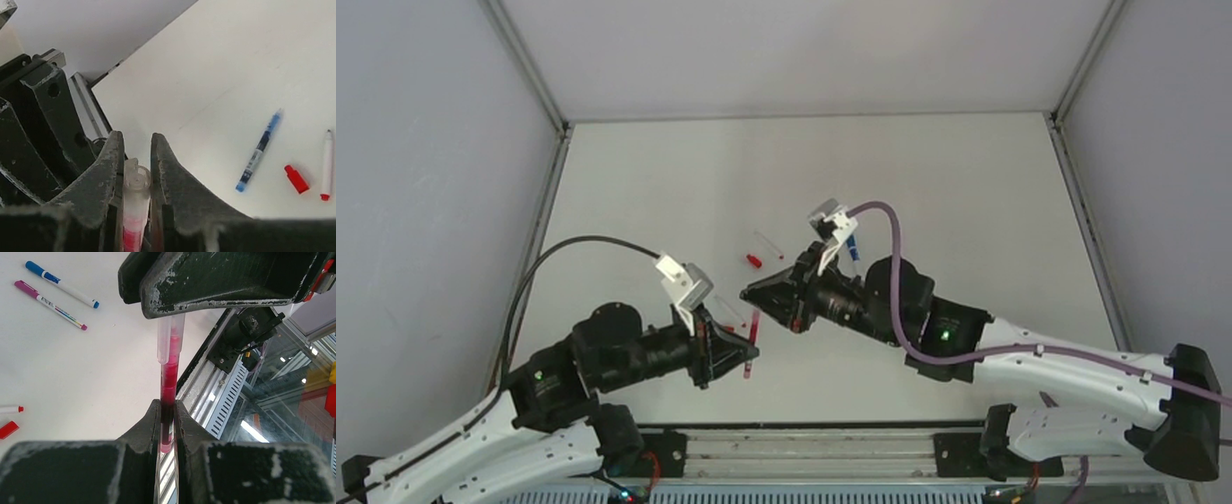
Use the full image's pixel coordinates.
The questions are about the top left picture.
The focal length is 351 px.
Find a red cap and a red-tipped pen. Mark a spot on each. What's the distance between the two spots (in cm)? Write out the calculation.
Red cap: at (295, 179), depth ≈ 39.9 cm
Red-tipped pen: at (326, 164), depth ≈ 39.4 cm
Gap across the image ≈ 3.8 cm
Depth gap = 39.9 - 39.4 = 0.5 cm
Total distance = √(gap across the image² + depth gap²) = √(3.8² + 0.5²) = 3.8 cm
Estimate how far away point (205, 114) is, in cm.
52.6
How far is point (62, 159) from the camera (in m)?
0.191
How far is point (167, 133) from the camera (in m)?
0.543
